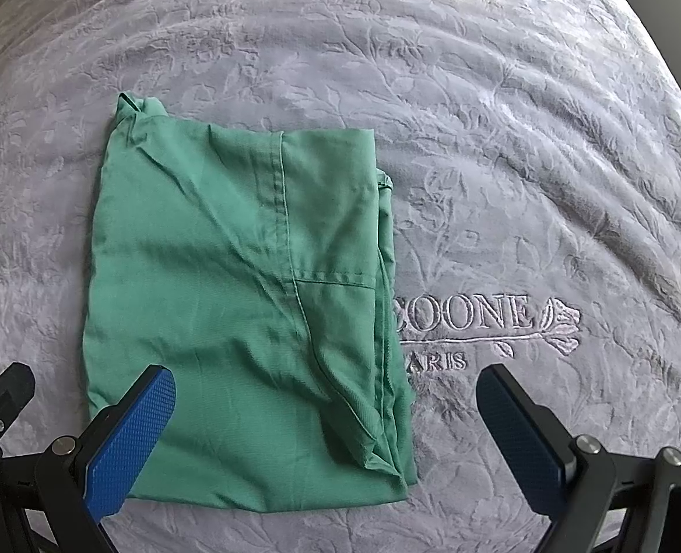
the folded green garment at column 241, row 300 distance to camera: 24.9 centimetres.
the blanket at column 509, row 114 camera range: 30.7 centimetres.
distance from camera to the lavender bedspread at column 537, row 131: 30.3 centimetres.
